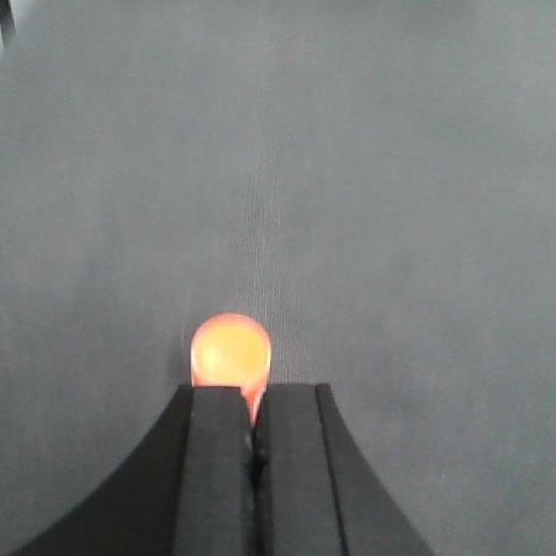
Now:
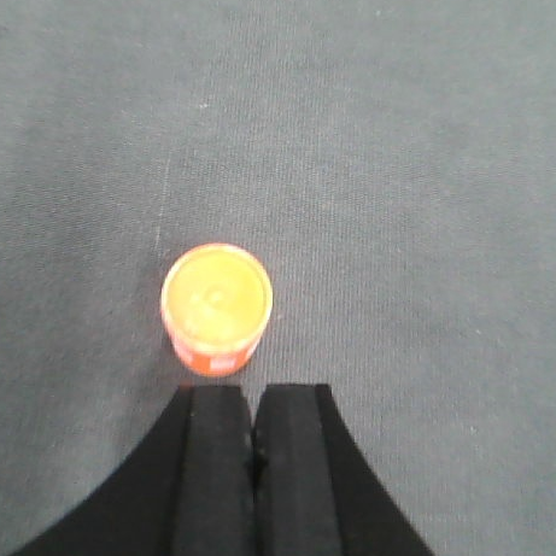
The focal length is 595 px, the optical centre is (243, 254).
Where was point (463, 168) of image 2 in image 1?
[417, 285]
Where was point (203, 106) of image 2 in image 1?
[216, 245]
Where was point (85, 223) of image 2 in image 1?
[125, 327]
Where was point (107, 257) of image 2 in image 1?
[142, 351]
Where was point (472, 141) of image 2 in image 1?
[422, 267]
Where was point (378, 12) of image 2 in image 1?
[344, 183]
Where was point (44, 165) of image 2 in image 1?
[96, 287]
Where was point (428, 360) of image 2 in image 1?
[402, 427]
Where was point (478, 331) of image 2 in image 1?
[440, 405]
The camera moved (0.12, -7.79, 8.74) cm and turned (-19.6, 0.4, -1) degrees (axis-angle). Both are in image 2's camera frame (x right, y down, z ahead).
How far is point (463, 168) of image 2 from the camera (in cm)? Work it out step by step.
Match in image 1: (417, 285)
Lens distortion: small
Without the rotation = (417, 285) rotated by (19.6, -0.4, 1) degrees = (421, 80)
Shift in y = 80 - 168 = -88 px
Pixels from centre = 80 - 254 = -174 px
Depth = (focal length × move down - pixels from centre × move ahead) / shift = (595 × (-7.79) - (-174) × 8.74) / (-88) = (-4635.05 - (-1520.76)) / (-88) = -3114.29 / (-88) = 35.4 cm
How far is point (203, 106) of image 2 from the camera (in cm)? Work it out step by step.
Match in image 1: (216, 245)
Lens distortion: small
Without the rotation = (216, 245) rotated by (19.6, -0.4, 1) degrees = (212, 31)
Shift in y = 31 - 106 = -75 px
Pixels from centre = 31 - 254 = -223 px
Depth = (focal length × move down - pixels from centre × move ahead) / shift = (595 × (-7.79) - (-223) × 8.74) / (-75) = (-4635.05 - (-1949.02)) / (-75) = -2686.03 / (-75) = 35.8 cm
